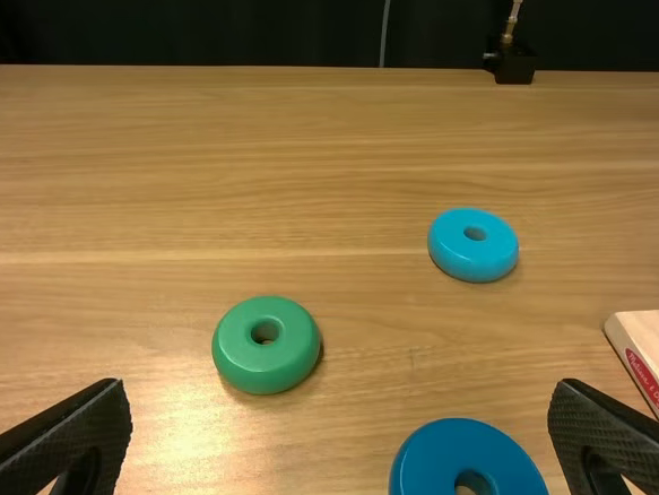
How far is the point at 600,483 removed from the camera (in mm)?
67

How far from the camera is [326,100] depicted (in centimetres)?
50.2

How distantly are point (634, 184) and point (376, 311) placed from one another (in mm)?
287

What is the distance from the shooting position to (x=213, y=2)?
21.69 inches

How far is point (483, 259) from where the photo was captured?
11.26 inches

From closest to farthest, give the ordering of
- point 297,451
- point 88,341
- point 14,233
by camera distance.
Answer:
1. point 297,451
2. point 88,341
3. point 14,233

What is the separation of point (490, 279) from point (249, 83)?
1.254ft

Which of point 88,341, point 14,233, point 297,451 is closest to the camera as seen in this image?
point 297,451

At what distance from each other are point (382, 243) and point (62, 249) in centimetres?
22.6

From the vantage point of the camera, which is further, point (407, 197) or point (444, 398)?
point (407, 197)

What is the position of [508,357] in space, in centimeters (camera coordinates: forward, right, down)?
(25.1, 10.2, 6.3)

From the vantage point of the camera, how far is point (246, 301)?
0.25 metres

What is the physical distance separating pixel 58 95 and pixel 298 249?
372 mm

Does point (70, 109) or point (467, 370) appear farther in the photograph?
point (70, 109)

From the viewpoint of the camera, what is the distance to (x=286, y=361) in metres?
0.22

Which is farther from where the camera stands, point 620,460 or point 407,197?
point 407,197

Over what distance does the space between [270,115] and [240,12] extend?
7.38 inches

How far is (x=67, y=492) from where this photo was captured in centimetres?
6.6

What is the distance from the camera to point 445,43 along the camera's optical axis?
58.5cm

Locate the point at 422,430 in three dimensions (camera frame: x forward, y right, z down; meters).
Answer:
(0.199, 0.042, 0.083)

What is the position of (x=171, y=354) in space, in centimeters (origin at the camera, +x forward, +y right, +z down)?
(24.7, -8.9, 6.0)

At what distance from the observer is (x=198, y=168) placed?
0.39 metres

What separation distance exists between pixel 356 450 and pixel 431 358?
0.226 feet
